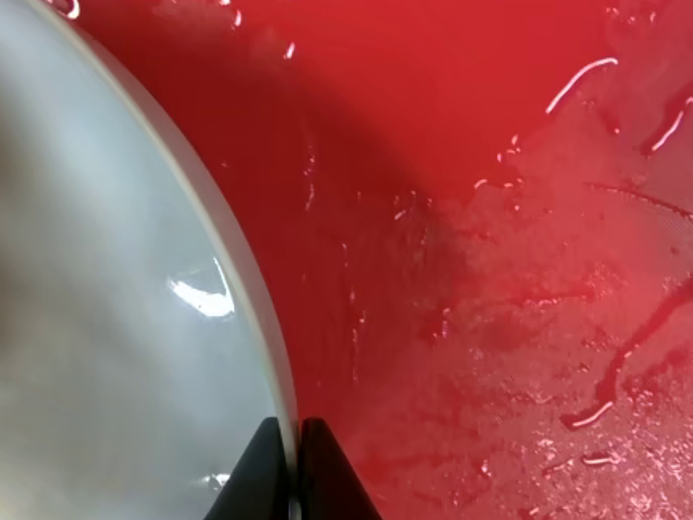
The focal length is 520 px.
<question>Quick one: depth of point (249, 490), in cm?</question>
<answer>6.5 centimeters</answer>
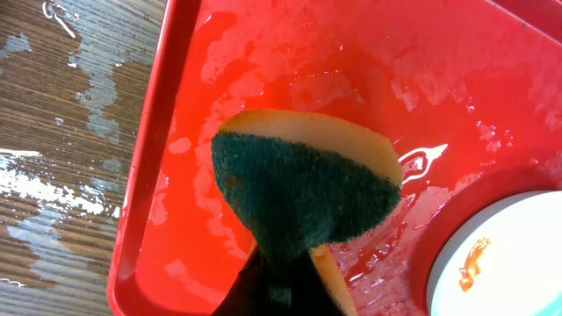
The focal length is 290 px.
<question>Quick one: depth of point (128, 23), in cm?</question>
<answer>14.6 centimeters</answer>
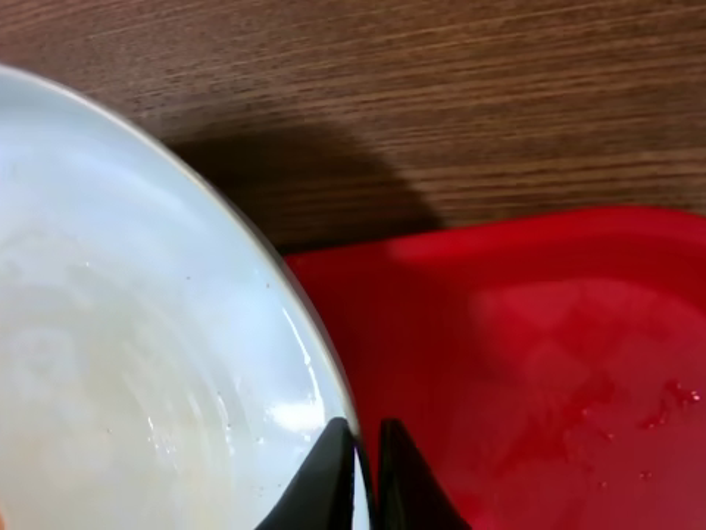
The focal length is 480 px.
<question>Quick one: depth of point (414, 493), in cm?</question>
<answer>6.3 centimeters</answer>
